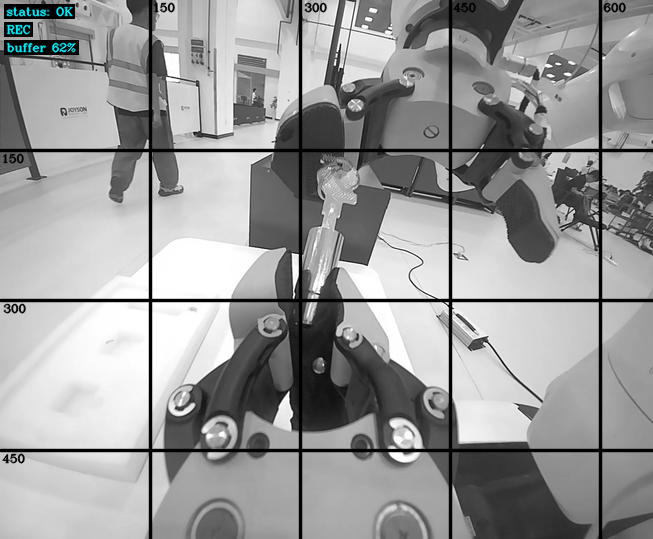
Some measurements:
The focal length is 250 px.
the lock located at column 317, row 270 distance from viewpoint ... 0.12 m
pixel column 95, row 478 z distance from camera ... 0.24 m
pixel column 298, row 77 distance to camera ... 5.82 m
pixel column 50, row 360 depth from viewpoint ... 0.30 m
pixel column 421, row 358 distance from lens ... 1.24 m
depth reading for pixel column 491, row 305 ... 1.78 m
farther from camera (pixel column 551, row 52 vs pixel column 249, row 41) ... pixel column 249, row 41
